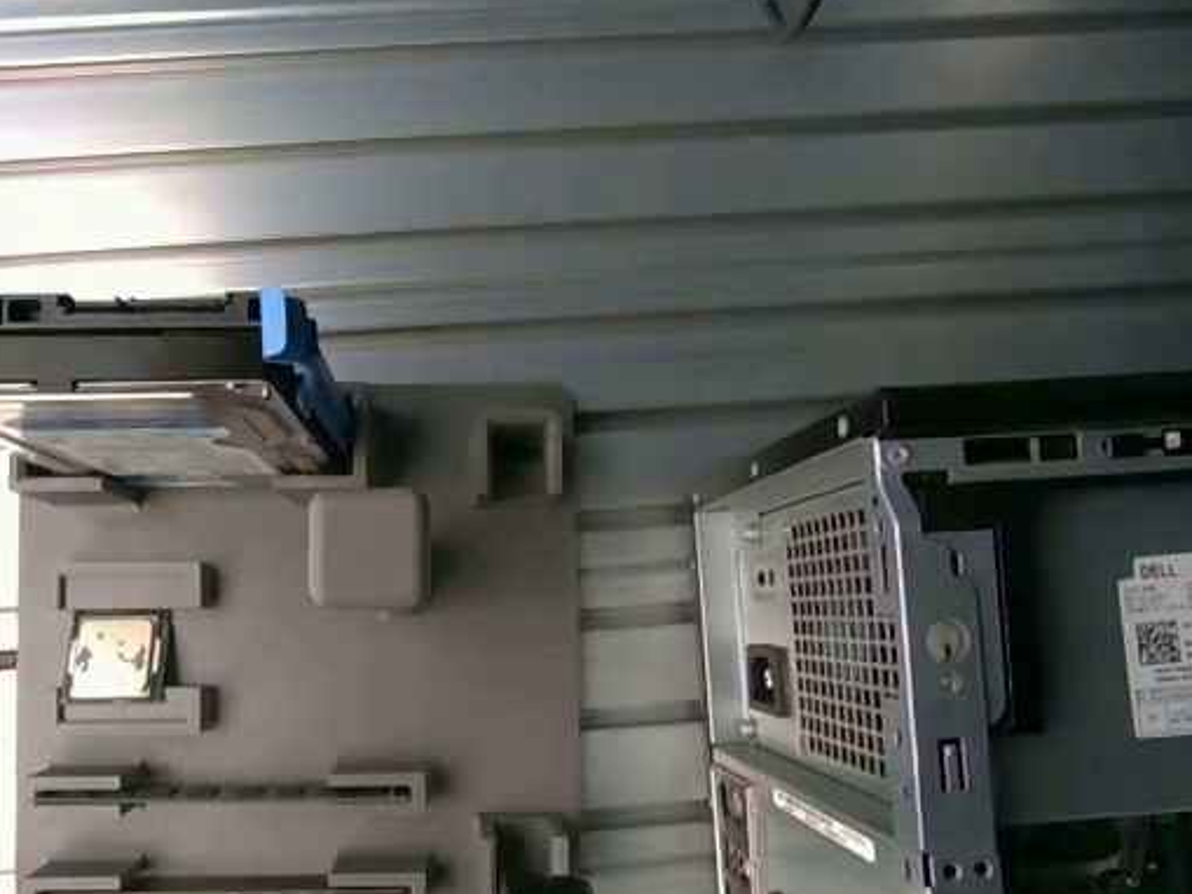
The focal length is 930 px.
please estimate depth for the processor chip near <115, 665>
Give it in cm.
34.6

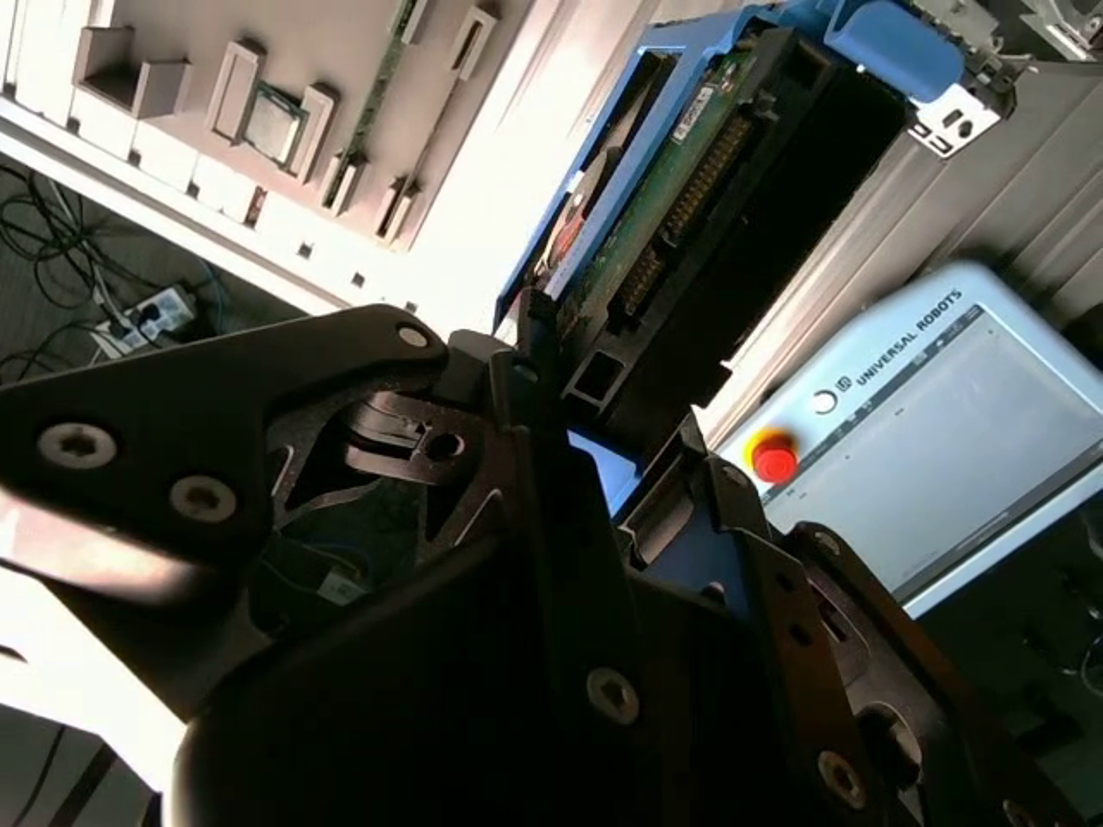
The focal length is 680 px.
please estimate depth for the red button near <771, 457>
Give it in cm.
45.1

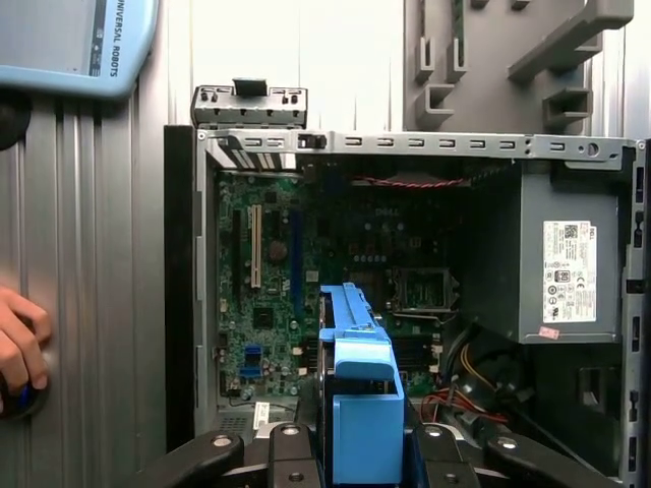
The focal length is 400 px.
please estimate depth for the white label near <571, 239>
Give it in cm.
30.3

